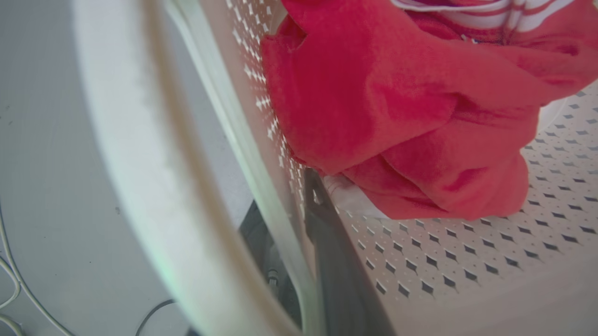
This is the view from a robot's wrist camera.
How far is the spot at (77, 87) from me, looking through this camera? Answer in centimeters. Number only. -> 38.9
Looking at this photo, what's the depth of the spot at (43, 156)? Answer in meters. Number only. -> 0.407
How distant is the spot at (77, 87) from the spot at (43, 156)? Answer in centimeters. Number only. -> 15.3
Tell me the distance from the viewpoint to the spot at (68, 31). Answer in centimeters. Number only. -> 37.3
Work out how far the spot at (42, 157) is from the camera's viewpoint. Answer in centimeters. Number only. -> 40.7
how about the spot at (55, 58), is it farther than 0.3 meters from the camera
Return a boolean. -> True
